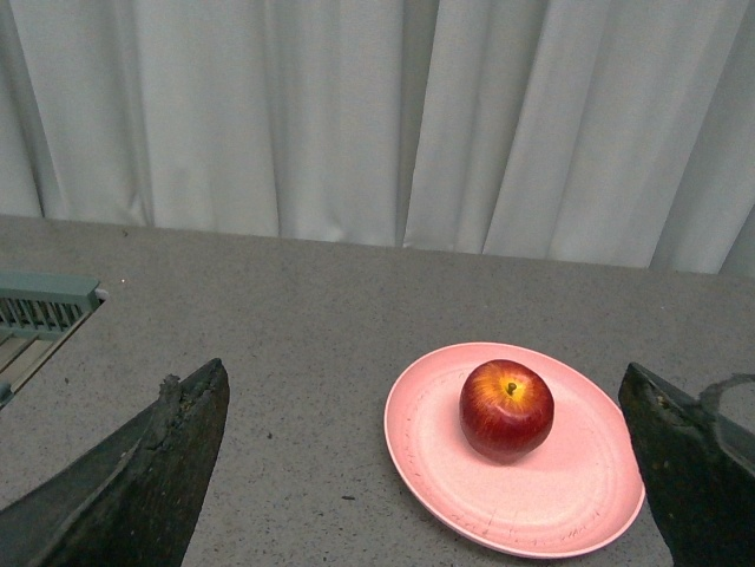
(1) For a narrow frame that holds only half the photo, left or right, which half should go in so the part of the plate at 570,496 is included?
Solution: Right.
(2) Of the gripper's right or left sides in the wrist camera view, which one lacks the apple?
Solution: Left.
